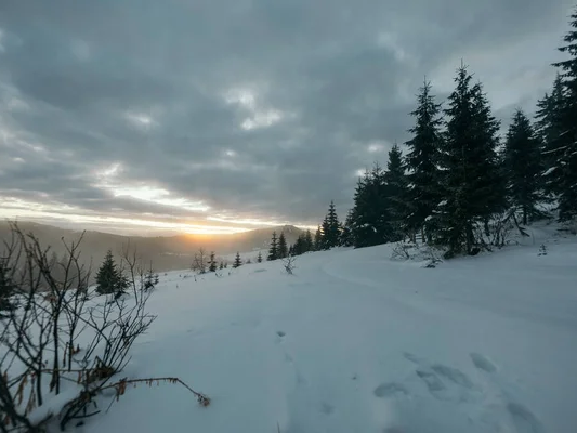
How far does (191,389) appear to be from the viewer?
2.17m

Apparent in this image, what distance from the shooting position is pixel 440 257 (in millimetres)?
10538

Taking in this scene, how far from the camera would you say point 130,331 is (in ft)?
8.48

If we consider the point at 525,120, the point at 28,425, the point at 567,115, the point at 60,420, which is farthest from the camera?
the point at 525,120

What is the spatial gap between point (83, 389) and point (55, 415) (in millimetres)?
189

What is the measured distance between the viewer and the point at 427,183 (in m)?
13.6

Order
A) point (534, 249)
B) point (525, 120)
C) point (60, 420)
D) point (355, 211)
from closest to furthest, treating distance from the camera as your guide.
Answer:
point (60, 420) < point (534, 249) < point (525, 120) < point (355, 211)

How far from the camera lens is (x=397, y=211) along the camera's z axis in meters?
15.2

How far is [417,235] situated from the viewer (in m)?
21.2

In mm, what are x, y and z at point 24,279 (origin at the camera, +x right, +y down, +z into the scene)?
(-2277, 546, 2063)

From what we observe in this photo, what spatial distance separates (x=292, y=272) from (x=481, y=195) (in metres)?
7.63

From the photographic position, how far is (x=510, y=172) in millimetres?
15582

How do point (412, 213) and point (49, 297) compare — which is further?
point (412, 213)

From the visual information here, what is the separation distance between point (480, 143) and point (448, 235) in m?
3.97

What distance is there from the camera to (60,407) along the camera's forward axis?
1.68m

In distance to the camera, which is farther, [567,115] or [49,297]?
[567,115]

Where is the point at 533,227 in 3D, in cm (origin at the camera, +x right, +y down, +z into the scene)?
(1385, 65, 1510)

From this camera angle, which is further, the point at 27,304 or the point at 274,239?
the point at 274,239

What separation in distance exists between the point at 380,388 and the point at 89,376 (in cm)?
252

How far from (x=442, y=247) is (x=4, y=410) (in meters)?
12.7

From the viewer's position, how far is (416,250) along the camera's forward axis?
1226 cm

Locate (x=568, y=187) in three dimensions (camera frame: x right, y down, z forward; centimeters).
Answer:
(1304, -134, 1249)

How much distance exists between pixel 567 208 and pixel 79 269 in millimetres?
19120
